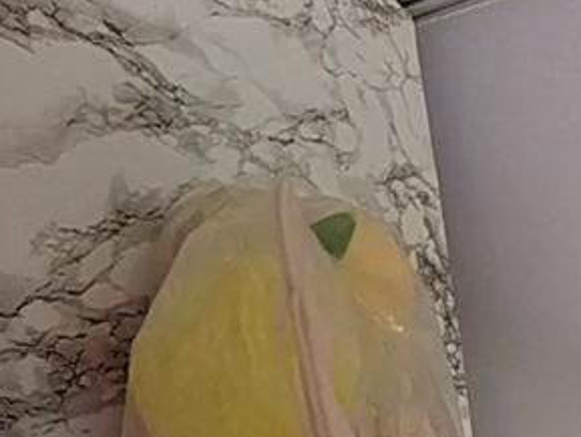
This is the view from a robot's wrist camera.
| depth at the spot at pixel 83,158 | 33 centimeters. |
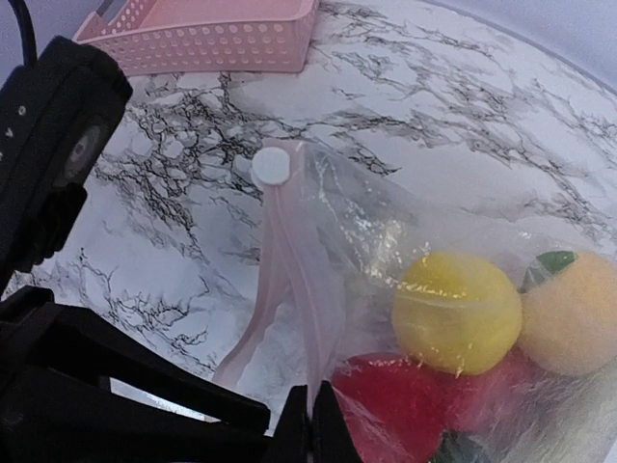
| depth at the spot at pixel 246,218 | 29 centimeters. |
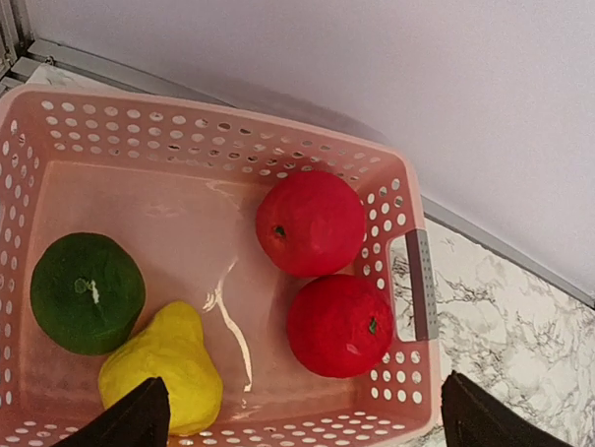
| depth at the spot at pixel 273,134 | 22 centimeters. |
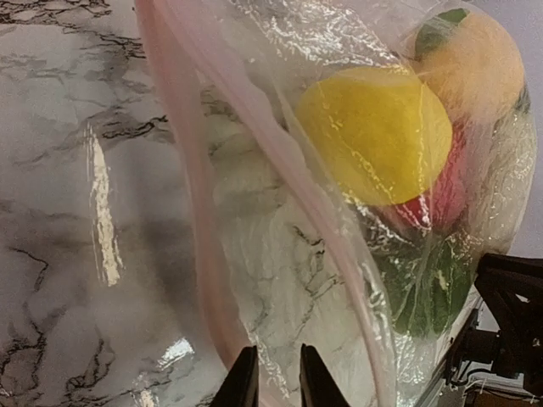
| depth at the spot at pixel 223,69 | 12 centimeters. |
